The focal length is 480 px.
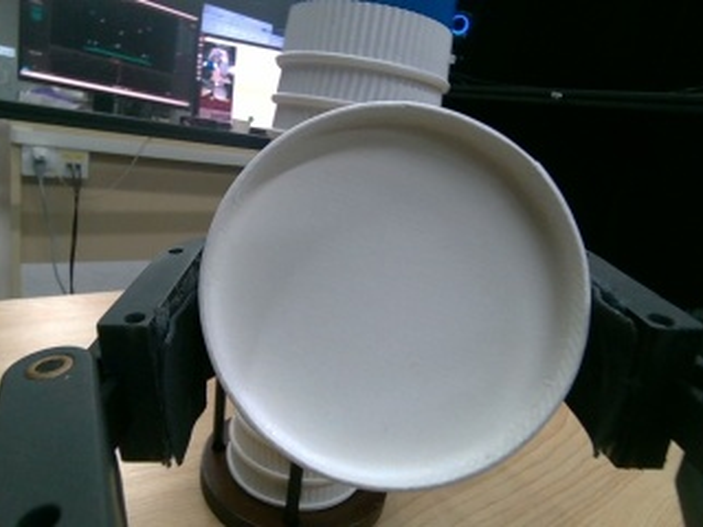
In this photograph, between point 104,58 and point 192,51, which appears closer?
point 104,58

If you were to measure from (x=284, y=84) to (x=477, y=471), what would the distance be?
0.585 ft

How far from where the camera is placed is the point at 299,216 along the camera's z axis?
0.278 feet

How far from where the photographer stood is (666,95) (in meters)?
1.064

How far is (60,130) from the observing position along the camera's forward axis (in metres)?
1.300

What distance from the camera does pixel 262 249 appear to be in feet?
0.274

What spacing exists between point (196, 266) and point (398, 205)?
0.040 meters

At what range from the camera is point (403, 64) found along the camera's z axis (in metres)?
0.187

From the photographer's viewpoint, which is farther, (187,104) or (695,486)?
(187,104)

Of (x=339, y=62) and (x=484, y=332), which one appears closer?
(x=484, y=332)

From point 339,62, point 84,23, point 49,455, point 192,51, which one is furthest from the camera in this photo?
point 192,51

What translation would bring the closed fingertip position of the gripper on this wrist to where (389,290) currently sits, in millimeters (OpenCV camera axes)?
(4, -3, -29)

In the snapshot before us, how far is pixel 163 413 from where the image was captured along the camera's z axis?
0.238 ft

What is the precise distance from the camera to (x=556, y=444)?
1.203 feet

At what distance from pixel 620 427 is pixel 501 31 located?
153.8 centimetres

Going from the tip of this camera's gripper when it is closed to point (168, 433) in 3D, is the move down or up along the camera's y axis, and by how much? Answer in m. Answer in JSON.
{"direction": "down", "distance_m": 0.020}

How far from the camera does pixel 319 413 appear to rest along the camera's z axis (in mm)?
81

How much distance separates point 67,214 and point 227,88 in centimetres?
91.3

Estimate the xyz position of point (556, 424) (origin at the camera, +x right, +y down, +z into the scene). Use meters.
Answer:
(0.165, 0.131, 0.394)

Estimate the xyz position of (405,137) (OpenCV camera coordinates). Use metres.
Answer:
(0.009, -0.022, 0.085)

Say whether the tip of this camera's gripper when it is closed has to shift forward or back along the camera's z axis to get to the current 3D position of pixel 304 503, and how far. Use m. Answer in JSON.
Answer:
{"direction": "forward", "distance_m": 0.121}

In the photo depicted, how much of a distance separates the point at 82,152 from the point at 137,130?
0.387m

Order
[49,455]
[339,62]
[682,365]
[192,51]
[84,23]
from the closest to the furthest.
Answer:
1. [49,455]
2. [682,365]
3. [339,62]
4. [84,23]
5. [192,51]

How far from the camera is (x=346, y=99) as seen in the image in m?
0.189

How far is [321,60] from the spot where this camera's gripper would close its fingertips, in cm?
11.6

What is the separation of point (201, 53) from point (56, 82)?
557 millimetres

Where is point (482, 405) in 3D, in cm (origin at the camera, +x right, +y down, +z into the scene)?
(2.2, 2.4, 8.3)
